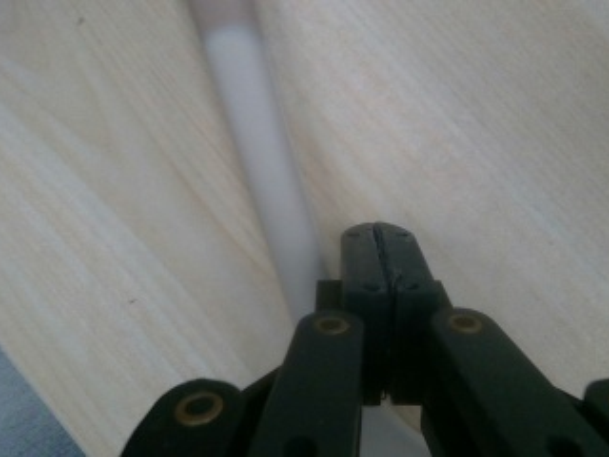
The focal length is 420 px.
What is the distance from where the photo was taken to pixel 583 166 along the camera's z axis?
113mm

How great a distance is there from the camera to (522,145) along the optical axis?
0.115 metres

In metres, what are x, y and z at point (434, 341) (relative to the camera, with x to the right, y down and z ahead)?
(0.021, 0.019, 0.066)

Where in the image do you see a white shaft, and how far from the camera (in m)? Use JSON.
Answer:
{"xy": [254, 115], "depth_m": 0.122}

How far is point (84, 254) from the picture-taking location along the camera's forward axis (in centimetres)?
12.7

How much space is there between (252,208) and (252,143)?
0.019 m

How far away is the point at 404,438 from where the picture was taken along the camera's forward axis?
3.77 inches

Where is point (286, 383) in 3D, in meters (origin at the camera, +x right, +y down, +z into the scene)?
(-0.002, 0.021, 0.057)

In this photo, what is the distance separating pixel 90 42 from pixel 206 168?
5.2 cm

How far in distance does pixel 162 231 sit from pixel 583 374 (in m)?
0.128

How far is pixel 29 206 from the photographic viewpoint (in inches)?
5.08

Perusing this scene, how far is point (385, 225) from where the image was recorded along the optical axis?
4.59 inches

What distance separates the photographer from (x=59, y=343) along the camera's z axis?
0.417 feet

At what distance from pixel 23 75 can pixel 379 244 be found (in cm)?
11.9

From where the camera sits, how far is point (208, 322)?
123 mm
